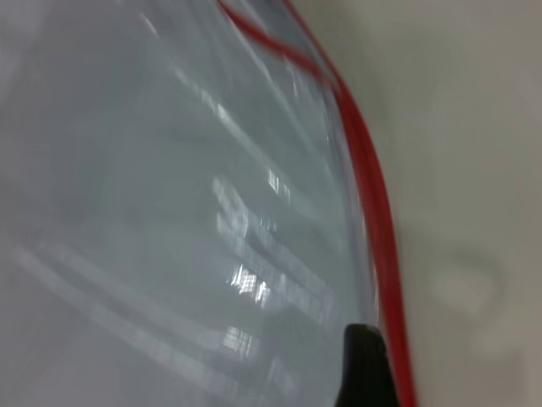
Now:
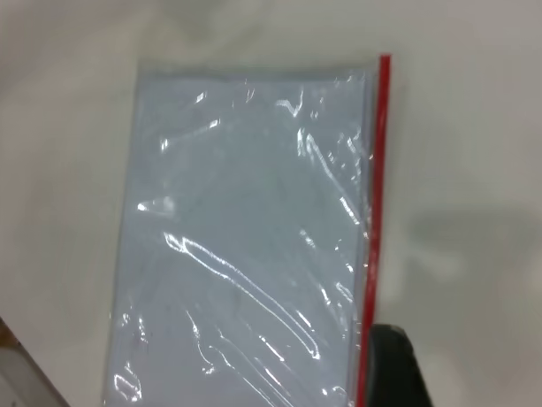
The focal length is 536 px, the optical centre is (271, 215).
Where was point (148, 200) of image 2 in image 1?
out of view
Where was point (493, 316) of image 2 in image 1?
[525, 287]
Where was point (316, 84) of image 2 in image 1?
out of view
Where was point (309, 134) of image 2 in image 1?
out of view
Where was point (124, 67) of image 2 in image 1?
out of view
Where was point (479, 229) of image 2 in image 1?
[508, 156]
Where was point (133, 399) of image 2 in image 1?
out of view
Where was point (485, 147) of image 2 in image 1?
[518, 35]
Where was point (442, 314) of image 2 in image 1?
[452, 284]
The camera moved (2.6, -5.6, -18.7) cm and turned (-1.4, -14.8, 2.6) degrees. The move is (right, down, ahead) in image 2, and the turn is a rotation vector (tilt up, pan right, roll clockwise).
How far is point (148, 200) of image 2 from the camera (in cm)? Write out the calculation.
In image 1: out of view, so can't triangulate
Estimated depth ≈ 48.9 cm
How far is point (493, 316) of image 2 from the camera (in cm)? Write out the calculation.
In image 1: (525, 287)
Lens distortion: small
With the camera's turn undone = (525, 287) rotated by (1.4, 14.8, -2.6) degrees = (726, 268)
Shift in x = 726 - 493 = 233 px
Pixels from centre = 726 - 271 = 455 px
Depth = (focal length * move right - pixels from centre * move ahead) / shift = (536 * 2.6 - 455 * (-18.7)) / 233 = (1393.6 - (-8508.5)) / 233 = 9902.1 / 233 = 42.5 cm
